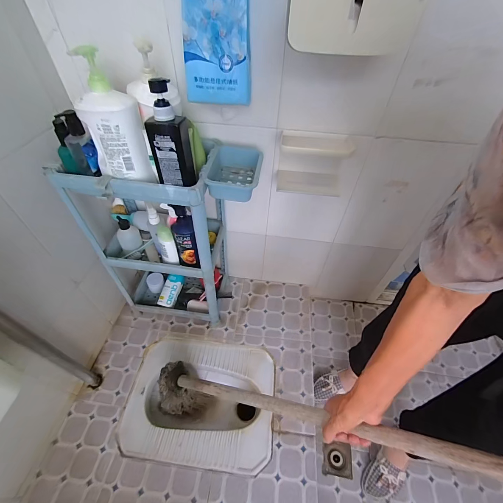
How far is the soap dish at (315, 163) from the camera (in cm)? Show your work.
Endpoints: (280, 150), (355, 150)
Actual size ≈ 19.9 cm
Size in pixels = 355 - 280 = 75 px
Focal length ≈ 260 px
Distance = focal length * actual size / size in pixels = 260 * 19.9 / 75 = 69.0 cm
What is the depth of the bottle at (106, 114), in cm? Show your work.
Endpoints: (80, 45), (137, 180)
Actual size ≈ 30.0 cm
Size in pixels = sqrt((137 - 80)^2 + (180 - 45)^2) = 147 px
Distance = focal length * actual size / size in pixels = 260 * 30.0 / 147 = 53.1 cm
